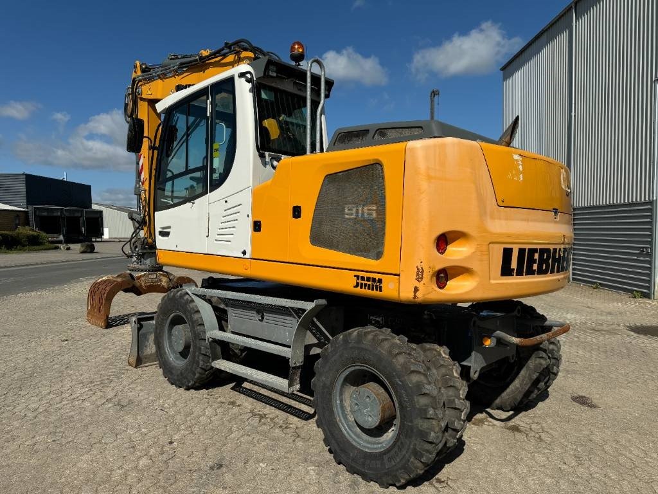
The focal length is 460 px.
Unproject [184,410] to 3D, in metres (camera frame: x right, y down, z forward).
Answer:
(-1.35, 1.53, 4.27)

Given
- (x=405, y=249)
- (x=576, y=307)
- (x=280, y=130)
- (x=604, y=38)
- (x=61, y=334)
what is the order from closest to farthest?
1. (x=405, y=249)
2. (x=280, y=130)
3. (x=61, y=334)
4. (x=576, y=307)
5. (x=604, y=38)

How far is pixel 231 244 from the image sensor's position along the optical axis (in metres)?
4.20

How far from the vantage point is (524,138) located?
56.5 feet

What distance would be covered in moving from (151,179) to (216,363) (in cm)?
239

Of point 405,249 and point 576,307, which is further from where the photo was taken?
point 576,307

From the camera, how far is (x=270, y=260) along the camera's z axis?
3814 mm

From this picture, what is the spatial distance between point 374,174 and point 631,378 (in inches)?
177

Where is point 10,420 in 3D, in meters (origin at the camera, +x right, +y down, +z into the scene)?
(-2.82, 1.54, 4.04)

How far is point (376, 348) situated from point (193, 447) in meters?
1.70

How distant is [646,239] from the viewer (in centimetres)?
1108

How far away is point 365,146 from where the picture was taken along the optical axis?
330 centimetres

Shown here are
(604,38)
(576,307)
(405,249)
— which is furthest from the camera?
(604,38)

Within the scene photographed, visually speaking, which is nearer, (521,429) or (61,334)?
(521,429)

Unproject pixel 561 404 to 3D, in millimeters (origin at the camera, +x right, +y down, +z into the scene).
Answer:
(2322, 1577, 4559)

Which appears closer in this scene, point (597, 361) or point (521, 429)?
point (521, 429)

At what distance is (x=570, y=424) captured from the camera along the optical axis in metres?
4.11

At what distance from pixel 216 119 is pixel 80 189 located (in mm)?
50842

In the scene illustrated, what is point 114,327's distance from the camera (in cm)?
775

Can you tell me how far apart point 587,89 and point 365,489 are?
1408cm

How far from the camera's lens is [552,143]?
50.2 ft

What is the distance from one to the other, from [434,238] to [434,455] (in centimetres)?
137

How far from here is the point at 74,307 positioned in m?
9.70
